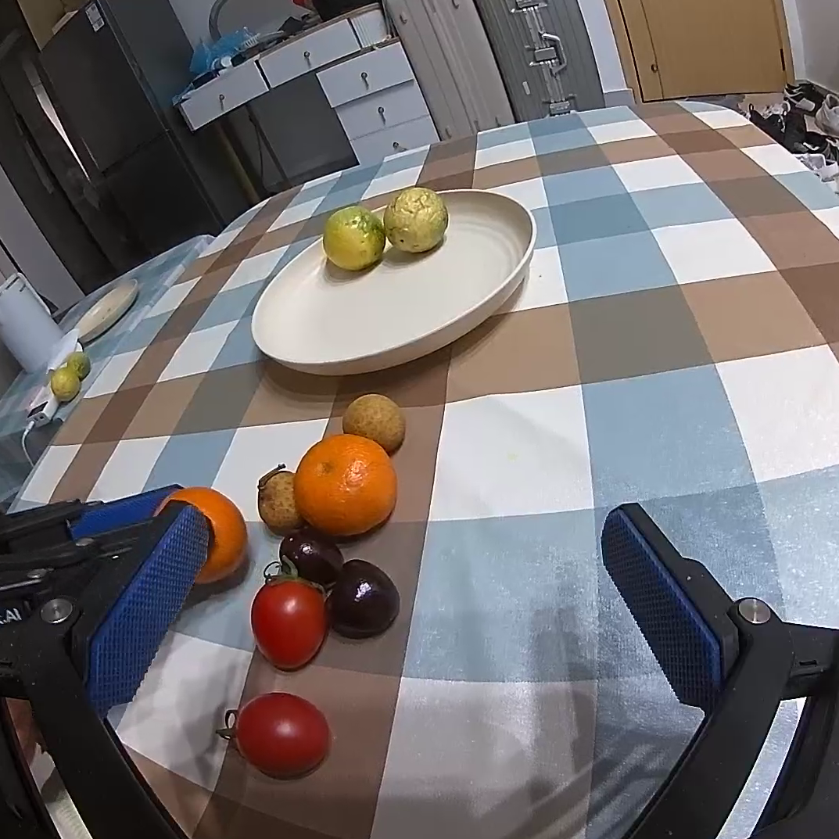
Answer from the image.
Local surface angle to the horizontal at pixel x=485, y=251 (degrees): 4
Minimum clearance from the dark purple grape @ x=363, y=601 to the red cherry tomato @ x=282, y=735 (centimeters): 3
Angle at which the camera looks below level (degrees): 44
